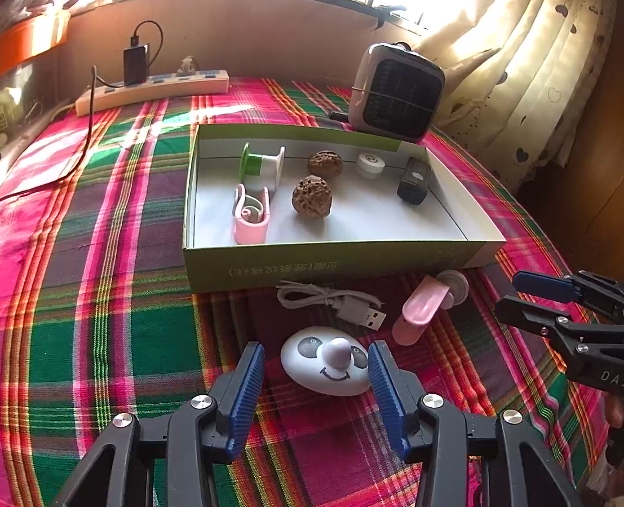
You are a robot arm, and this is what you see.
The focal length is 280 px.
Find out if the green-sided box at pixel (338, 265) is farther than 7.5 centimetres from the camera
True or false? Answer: True
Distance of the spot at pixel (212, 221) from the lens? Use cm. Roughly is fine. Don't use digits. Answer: Eighteen centimetres
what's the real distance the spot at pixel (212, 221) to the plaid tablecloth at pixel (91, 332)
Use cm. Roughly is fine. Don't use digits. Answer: Eleven centimetres
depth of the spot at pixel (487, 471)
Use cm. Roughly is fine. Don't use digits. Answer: Five centimetres
